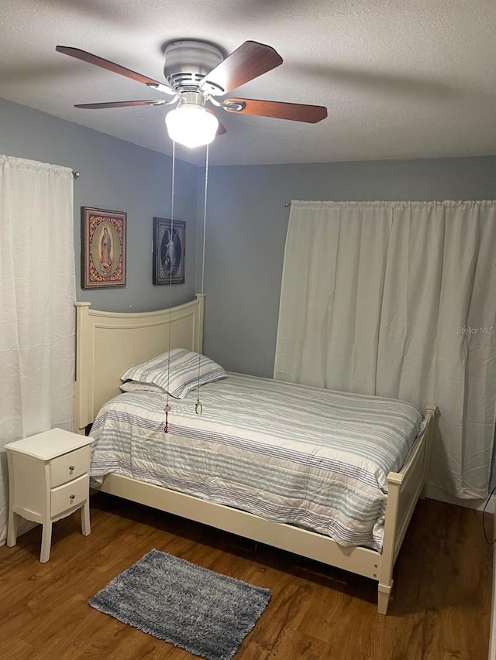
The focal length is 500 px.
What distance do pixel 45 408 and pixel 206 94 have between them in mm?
2053

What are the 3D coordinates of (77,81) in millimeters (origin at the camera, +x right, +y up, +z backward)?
(-778, 1133, -2285)

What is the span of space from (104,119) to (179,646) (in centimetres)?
276

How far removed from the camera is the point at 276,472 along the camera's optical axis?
2.69 meters

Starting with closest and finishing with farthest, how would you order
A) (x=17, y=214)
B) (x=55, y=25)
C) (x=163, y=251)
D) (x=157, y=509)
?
(x=55, y=25), (x=17, y=214), (x=157, y=509), (x=163, y=251)

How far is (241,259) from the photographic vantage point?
13.9ft

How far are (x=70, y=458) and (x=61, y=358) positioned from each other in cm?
64

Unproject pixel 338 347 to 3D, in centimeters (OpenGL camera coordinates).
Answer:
(70, -13, -388)

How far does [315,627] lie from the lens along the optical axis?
236cm

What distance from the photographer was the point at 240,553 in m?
2.92

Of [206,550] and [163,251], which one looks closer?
[206,550]

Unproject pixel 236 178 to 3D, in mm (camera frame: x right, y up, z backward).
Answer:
(-94, 1266, -4184)

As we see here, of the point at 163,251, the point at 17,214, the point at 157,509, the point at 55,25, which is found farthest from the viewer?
the point at 163,251

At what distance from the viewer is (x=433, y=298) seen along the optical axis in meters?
3.52

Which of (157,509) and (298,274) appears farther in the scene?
(298,274)

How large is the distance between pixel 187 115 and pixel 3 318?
1.58 metres

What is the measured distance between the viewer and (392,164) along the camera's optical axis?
11.8 ft

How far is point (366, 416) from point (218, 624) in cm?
150

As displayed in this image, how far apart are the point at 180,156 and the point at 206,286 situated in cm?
111

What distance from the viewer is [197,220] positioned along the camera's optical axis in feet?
14.5

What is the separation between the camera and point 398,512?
2.50m

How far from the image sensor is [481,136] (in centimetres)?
287

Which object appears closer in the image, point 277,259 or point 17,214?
point 17,214
